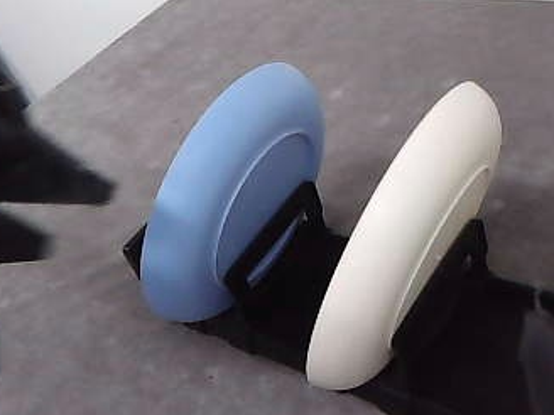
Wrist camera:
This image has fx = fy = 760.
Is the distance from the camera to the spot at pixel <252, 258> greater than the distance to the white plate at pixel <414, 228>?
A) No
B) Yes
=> B
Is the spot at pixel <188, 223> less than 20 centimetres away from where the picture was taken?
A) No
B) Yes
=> A
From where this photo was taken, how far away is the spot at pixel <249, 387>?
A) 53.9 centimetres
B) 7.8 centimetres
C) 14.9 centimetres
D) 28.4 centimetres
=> A
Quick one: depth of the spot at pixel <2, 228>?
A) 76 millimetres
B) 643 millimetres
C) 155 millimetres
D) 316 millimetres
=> D
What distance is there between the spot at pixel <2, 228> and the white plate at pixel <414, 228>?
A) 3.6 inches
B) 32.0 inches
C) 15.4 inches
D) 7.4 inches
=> D
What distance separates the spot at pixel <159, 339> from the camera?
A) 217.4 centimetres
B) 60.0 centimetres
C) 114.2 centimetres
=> B
